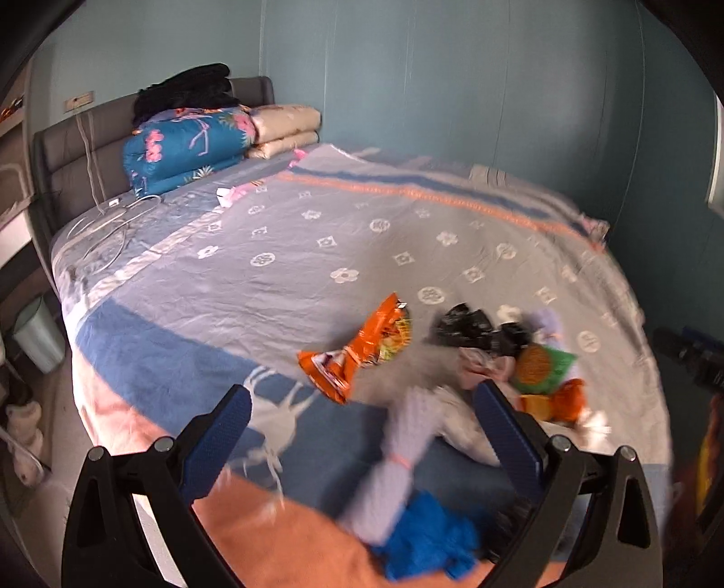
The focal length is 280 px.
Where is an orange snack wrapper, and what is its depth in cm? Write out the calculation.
Position in the image: (385, 331)
Edges: (313, 383), (410, 322)
Apparent size = √((410 − 313)² + (383 − 322)²) = 115 px
Actual size ≈ 13.2 cm
Depth = focal length × actual size / apparent size = 280 × 13.2 / 115 = 32.1 cm
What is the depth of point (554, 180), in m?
1.207
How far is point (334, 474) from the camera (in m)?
0.218
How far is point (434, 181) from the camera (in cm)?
78.6
